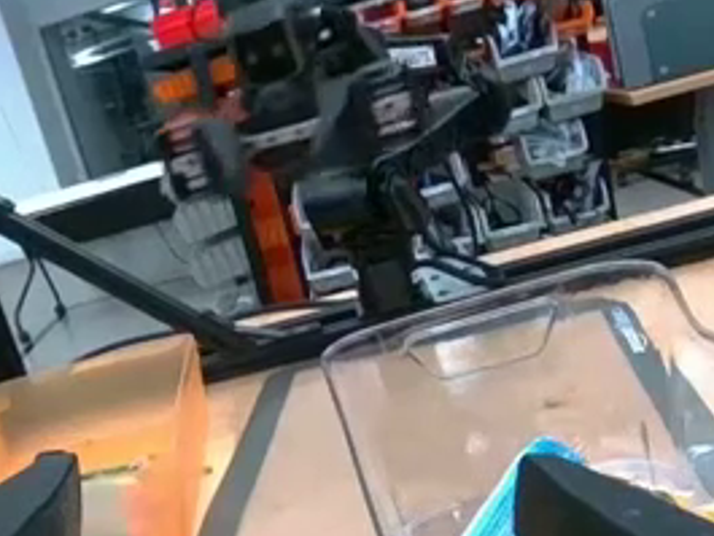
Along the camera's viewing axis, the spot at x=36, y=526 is 0.079 meters out.
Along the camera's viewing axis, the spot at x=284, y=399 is 0.696 meters out.
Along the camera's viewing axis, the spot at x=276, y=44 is 0.601 meters out.
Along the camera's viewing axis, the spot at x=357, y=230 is 0.739 meters out.
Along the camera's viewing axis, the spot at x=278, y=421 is 0.658 meters out.
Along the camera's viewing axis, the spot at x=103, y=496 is 0.460 meters out.
